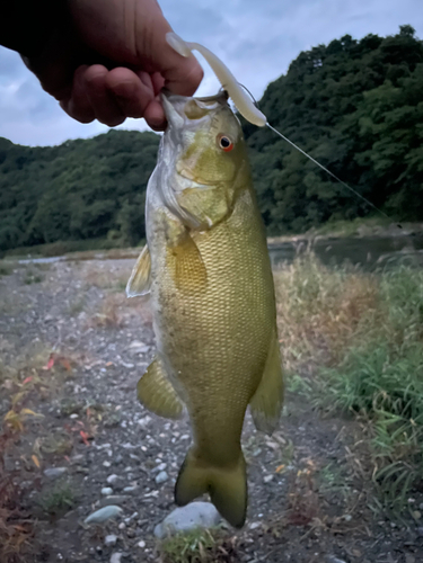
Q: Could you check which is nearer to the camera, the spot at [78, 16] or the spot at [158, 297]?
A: the spot at [158, 297]
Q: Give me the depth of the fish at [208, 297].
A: Looks like 564 millimetres.
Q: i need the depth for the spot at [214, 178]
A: Looks like 584 millimetres.
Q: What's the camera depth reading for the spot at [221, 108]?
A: Depth: 579 millimetres.
